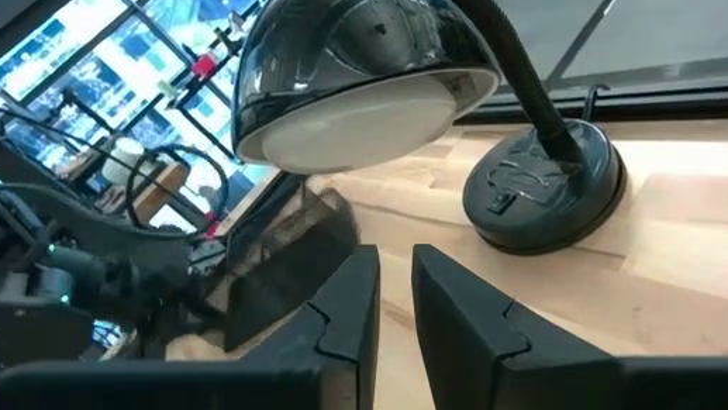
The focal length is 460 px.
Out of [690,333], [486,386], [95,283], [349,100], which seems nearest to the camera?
[486,386]

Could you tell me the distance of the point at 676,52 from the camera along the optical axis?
1.742 m

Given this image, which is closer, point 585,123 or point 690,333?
point 690,333

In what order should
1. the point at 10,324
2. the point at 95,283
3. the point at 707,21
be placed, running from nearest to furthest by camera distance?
1. the point at 10,324
2. the point at 95,283
3. the point at 707,21

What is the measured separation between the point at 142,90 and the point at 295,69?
4.526 metres

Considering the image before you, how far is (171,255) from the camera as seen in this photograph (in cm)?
44.3

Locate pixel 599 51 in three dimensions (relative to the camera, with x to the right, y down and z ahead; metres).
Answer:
(1.075, -0.702, 2.072)

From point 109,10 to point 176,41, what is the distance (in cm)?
59.0

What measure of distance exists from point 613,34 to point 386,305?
219.2 centimetres

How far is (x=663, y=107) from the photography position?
35.5 centimetres

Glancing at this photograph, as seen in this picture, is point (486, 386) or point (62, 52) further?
point (62, 52)

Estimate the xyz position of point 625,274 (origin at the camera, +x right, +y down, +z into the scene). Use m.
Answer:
(0.168, 0.044, 0.295)

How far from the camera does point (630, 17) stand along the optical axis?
2090mm

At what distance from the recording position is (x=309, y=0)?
17.5 cm

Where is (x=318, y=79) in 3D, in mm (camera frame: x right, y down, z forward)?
(-16, -44, 159)

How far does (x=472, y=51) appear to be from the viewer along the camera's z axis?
0.171 metres

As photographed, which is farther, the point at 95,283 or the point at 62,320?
the point at 95,283

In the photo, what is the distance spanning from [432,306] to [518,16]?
10.263 feet

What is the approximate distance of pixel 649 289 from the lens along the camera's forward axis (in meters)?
0.279

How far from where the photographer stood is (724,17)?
1.709 m

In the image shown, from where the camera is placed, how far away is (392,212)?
526mm

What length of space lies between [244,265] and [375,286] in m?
0.625

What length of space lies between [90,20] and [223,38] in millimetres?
1112
